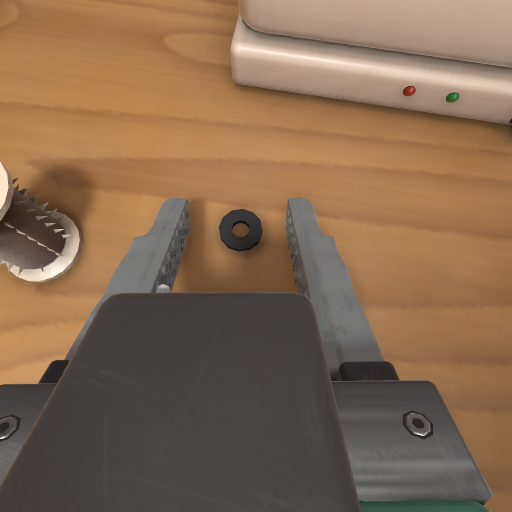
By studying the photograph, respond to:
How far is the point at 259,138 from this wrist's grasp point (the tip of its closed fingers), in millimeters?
69

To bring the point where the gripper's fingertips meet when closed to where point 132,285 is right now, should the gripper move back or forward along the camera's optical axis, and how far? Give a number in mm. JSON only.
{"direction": "back", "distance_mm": 63}

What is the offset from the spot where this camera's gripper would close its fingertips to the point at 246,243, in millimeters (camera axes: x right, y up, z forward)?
(3, -14, 19)

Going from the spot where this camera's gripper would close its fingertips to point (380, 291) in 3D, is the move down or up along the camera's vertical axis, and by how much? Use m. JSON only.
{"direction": "down", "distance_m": 0.039}

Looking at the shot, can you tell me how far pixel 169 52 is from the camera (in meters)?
0.231

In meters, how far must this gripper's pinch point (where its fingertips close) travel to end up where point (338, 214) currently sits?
0.063

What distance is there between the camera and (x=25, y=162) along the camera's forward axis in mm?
205

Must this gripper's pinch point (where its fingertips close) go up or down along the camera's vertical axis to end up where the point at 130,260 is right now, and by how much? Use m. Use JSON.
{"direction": "down", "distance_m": 0.022}

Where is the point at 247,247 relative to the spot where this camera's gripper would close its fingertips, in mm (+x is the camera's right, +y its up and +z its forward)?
(4, -16, 18)

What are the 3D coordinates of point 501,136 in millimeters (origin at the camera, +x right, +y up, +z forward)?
(152, 74, 214)

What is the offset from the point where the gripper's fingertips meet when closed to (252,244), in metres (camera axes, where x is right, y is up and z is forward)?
(0.007, -0.014, 0.019)

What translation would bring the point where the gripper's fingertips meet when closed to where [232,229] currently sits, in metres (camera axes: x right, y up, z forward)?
(-0.005, -0.006, 0.026)

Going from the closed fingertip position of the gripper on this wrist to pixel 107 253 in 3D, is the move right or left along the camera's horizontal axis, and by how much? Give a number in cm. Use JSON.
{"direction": "left", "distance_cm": 7.2}

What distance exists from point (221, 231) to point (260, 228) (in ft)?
0.070

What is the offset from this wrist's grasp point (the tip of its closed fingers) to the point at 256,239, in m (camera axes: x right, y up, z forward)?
(0.009, -0.012, 0.020)

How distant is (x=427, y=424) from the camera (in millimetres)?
56

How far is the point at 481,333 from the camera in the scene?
17.7 centimetres

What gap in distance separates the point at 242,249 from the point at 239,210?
2.3 cm

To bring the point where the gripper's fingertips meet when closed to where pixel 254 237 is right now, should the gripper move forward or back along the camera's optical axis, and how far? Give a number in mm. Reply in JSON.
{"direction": "forward", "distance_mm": 20}

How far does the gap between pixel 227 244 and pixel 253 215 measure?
2.2cm
